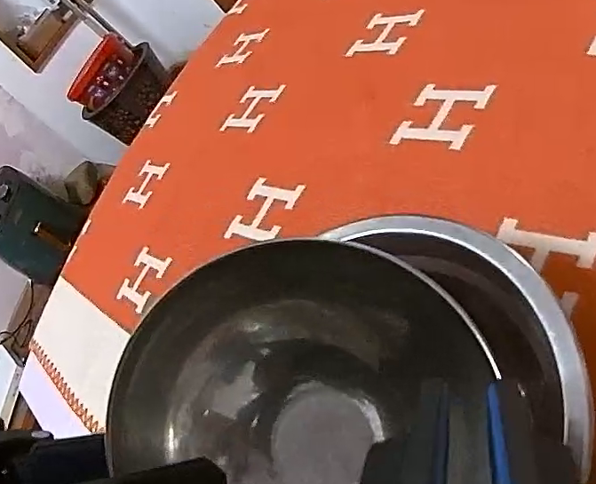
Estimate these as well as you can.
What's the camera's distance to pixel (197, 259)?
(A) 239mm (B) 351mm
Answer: B
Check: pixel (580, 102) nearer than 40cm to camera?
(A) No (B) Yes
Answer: B
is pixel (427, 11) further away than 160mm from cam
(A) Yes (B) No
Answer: A
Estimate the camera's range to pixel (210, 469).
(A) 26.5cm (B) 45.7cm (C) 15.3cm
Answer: C
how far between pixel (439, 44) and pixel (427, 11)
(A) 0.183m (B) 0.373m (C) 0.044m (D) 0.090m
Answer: C
